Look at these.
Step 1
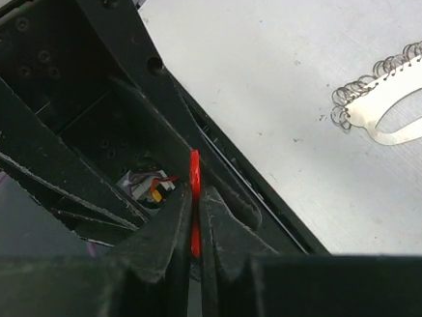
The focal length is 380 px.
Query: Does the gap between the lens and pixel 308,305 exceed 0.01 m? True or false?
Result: true
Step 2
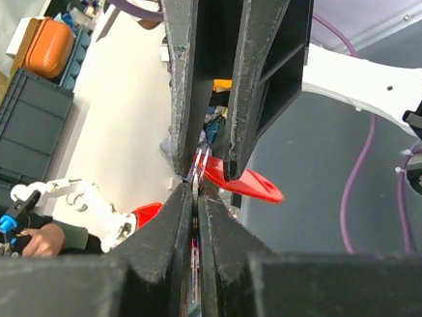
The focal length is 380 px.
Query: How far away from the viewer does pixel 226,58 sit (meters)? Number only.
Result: 0.178
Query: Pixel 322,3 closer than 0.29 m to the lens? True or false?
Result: false
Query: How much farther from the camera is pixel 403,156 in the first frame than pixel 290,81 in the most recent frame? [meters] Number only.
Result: 0.248
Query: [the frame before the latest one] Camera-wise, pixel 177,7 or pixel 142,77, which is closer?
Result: pixel 142,77
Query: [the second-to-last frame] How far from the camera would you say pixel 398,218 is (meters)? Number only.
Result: 0.433
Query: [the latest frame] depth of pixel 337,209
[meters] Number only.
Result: 0.619
